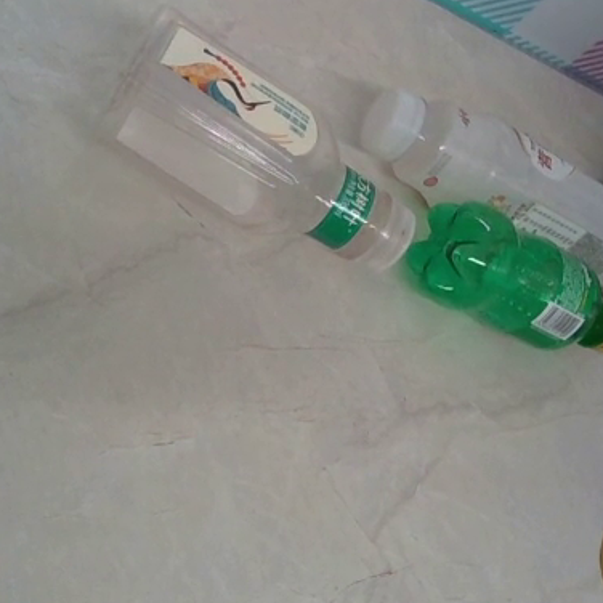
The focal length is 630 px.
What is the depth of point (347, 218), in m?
0.31
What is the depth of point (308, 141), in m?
0.29
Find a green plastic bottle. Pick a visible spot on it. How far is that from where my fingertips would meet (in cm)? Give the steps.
Where the fingertips would meet: pixel (296, 537), depth ≈ 9.3 cm
Green plastic bottle: pixel (501, 273), depth ≈ 34.2 cm
Ahead = object depth - fingertip depth = 34.2 - 9.3 = 24.9 cm
Right of the fingertips ≈ 11.4 cm
Down from the fingertips ≈ -4.9 cm
Distance = sqrt(ahead^2 + right^2 + down^2) = sqrt(24.9^2 + 11.4^2 + (-4.9)^2) = 27.8 cm
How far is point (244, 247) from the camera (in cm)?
32.2
